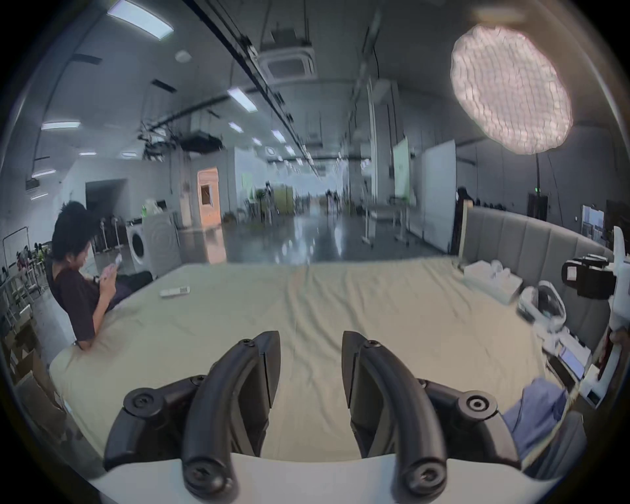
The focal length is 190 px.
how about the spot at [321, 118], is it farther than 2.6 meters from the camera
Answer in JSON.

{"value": true}

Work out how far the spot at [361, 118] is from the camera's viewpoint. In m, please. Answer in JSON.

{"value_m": 5.81}

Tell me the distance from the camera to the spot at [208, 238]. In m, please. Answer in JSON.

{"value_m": 4.52}

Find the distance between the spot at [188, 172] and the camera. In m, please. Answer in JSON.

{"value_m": 5.98}

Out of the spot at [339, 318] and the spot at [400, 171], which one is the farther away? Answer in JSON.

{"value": "spot at [400, 171]"}

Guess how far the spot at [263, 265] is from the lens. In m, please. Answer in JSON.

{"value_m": 1.08}

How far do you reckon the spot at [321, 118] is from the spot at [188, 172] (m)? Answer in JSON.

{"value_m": 5.83}

